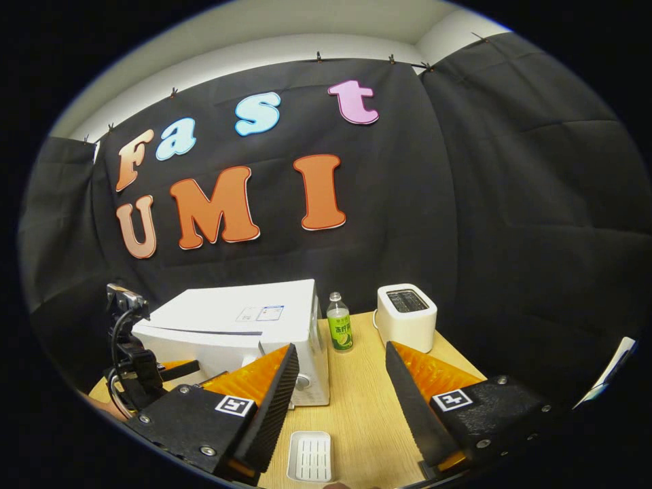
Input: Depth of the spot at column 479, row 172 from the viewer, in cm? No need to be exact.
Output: 61 cm.
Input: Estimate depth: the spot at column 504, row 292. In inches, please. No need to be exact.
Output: 22 in.
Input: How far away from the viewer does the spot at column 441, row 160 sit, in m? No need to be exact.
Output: 0.72 m.
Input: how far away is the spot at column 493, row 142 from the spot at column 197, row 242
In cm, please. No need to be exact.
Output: 118 cm.
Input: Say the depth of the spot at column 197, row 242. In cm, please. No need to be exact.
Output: 74 cm.
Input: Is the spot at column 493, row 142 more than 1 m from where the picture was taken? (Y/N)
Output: N.
